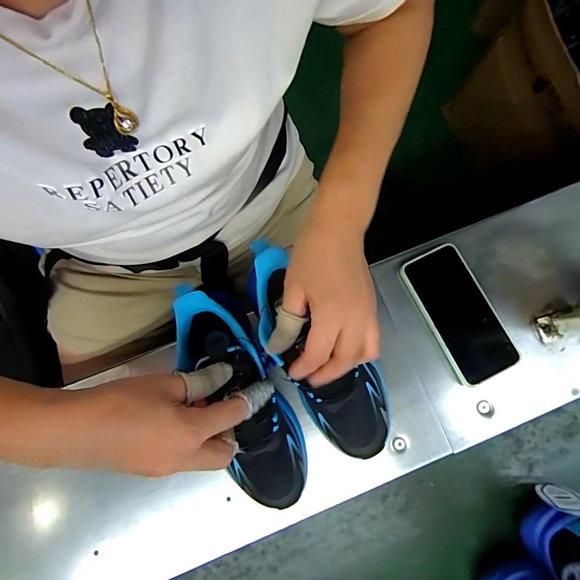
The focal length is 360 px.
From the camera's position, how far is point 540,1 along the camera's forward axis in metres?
0.764

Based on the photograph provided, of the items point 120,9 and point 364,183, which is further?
point 364,183

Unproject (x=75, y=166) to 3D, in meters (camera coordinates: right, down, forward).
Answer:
(-0.121, -0.070, 0.202)

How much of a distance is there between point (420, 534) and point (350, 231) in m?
0.373

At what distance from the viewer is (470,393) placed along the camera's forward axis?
41.8 centimetres

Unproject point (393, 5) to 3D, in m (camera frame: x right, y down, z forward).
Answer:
(0.073, -0.200, 0.252)

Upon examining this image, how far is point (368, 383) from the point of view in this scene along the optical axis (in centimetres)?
36.9

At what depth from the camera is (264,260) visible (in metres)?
0.338

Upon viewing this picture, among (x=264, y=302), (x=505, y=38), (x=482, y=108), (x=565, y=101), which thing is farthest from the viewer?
(x=482, y=108)

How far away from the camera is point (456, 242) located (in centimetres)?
44.6

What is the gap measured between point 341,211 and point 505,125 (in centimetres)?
94.9

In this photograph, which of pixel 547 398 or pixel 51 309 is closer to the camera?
pixel 547 398

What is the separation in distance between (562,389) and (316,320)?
0.356 metres

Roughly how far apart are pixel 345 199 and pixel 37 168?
190 millimetres

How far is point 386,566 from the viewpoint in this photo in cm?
40.6

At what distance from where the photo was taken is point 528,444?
0.424 meters

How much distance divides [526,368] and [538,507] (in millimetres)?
149

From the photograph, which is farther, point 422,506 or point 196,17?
point 422,506

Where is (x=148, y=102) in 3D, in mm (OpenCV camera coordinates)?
(-76, -101, 193)

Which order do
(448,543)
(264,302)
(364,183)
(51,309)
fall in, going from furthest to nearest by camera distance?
1. (51,309)
2. (448,543)
3. (264,302)
4. (364,183)

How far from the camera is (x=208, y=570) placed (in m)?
0.396

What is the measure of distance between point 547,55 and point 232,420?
100.7 cm

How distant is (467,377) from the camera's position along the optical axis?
40.6cm
